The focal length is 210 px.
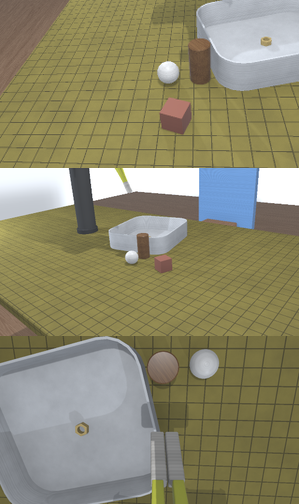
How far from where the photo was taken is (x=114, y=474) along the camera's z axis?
36.5 cm

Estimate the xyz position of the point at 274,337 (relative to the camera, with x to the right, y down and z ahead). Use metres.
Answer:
(0.180, -0.118, 0.294)

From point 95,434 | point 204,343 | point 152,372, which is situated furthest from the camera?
point 95,434

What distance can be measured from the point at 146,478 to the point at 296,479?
0.26 m

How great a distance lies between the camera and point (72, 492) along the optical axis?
361 mm

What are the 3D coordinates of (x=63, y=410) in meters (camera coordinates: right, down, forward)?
(-0.143, -0.017, 0.339)

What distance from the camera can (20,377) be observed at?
329 mm

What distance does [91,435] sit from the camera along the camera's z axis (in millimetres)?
348

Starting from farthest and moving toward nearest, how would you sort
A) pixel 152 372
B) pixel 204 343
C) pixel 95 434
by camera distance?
1. pixel 95 434
2. pixel 204 343
3. pixel 152 372

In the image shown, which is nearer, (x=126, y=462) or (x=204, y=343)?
(x=204, y=343)

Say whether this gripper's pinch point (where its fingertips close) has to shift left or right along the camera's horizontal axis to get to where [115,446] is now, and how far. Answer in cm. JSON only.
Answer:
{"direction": "left", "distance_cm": 6.7}

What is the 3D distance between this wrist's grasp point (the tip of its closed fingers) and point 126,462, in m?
0.24

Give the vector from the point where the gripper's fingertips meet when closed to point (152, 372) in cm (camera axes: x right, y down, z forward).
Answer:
(-0.5, -6.7, 11.6)

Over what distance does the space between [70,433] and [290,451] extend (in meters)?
0.37

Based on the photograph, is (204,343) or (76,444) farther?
(76,444)

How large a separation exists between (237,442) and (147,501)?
191 millimetres

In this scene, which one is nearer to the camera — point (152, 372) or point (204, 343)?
point (152, 372)

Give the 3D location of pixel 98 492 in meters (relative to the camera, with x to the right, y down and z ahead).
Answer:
(-0.085, 0.121, 0.343)

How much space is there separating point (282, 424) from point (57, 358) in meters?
0.37

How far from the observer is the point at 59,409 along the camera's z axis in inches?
13.37

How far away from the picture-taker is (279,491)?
0.36 m

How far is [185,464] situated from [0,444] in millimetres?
305

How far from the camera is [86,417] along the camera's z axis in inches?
13.39

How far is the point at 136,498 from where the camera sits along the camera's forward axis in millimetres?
378

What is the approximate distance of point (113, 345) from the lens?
30.8cm

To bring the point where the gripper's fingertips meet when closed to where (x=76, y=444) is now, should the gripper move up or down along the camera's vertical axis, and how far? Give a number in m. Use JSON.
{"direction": "down", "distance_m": 0.032}

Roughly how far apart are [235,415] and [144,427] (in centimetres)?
14.7
